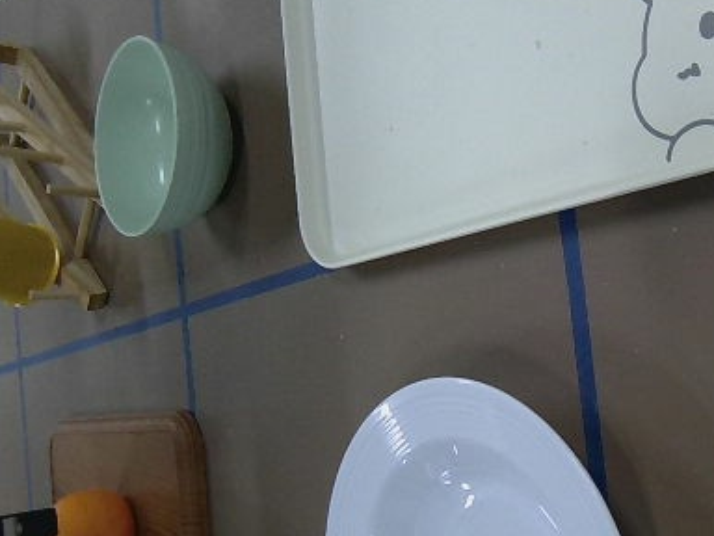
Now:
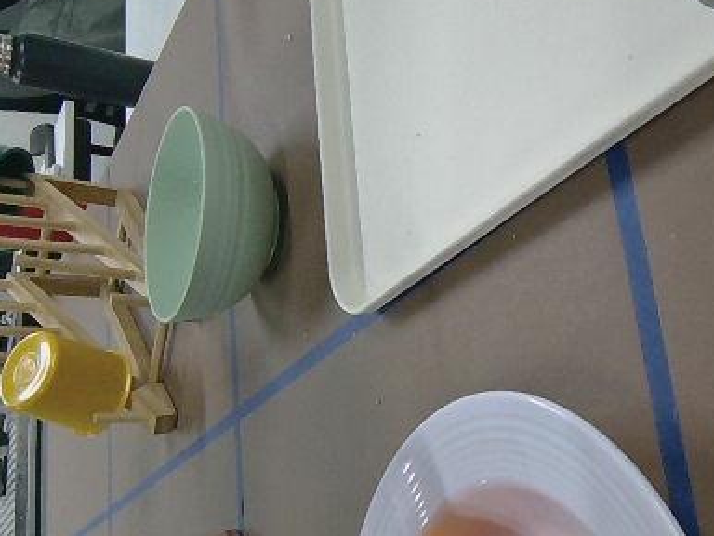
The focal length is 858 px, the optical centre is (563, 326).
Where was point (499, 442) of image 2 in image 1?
[469, 414]
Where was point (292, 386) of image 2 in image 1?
[249, 301]
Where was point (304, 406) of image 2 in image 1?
[262, 322]
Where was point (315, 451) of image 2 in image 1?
[274, 362]
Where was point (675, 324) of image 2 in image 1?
[601, 346]
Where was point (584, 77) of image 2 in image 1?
[545, 141]
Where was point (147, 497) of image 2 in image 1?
[71, 360]
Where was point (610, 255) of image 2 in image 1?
[556, 283]
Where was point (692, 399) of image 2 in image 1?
[608, 400]
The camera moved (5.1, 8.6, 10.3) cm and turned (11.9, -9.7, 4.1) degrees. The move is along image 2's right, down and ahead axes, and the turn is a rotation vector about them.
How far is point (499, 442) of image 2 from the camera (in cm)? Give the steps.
Match in image 1: (469, 414)
Lens distortion: small
With the camera's turn undone = (469, 414) rotated by (-11.9, 9.7, -4.1) degrees = (628, 602)
Shift in y = 602 - 442 = 160 px
Pixels from centre = 602 - 326 = 276 px
Depth = (focal length * move down - pixels from centre * move ahead) / shift = (858 * 8.6 - 276 * 10.3) / 160 = (7378.8 - 2842.8) / 160 = 4536 / 160 = 28.4 cm
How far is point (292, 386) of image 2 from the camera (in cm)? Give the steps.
Match in image 1: (249, 301)
Lens distortion: small
With the camera's turn undone = (249, 301) rotated by (-11.9, 9.7, -4.1) degrees = (407, 495)
Shift in x = 407 - 292 = 115 px
Pixels from centre = 407 - 563 = -156 px
Depth = (focal length * move right - pixels from centre * move ahead) / shift = (858 * 5.1 - (-156) * 10.3) / 115 = (4375.8 - (-1606.8)) / 115 = 5982.6 / 115 = 52.0 cm
